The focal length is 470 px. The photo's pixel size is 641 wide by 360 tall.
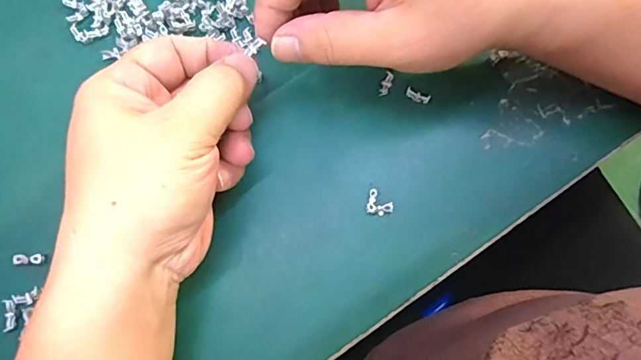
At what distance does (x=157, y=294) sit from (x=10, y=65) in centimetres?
17.2

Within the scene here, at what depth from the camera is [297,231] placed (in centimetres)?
23.8

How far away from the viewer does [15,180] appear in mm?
246

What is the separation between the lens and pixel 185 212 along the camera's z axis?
17.4 centimetres

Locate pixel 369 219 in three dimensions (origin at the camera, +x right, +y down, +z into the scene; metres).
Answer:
(0.025, 0.020, 0.237)

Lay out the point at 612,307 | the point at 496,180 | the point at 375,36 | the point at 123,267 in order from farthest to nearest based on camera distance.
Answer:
the point at 496,180 → the point at 612,307 → the point at 375,36 → the point at 123,267

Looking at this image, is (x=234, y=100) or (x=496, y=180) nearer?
(x=234, y=100)

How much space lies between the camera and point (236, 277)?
9.06 inches

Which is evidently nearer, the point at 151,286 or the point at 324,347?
the point at 151,286

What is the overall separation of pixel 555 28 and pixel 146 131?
6.45 inches

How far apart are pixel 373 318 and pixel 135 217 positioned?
125 millimetres

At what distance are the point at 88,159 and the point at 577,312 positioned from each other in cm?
22.3

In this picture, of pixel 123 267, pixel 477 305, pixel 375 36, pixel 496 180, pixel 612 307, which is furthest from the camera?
pixel 477 305

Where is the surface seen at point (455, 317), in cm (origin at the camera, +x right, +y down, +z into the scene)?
(11.2, 11.5, 39.0)

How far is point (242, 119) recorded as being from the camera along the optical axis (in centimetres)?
21.0

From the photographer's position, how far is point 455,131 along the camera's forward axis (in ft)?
0.810

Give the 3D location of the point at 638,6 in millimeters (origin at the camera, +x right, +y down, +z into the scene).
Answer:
(126, -69, 186)

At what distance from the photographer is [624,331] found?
194mm

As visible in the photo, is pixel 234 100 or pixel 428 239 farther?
pixel 428 239

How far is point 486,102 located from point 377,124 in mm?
60

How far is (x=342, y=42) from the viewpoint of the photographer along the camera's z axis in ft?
0.626

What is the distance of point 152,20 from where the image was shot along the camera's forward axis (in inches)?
10.08

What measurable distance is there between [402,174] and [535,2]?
9.8 cm
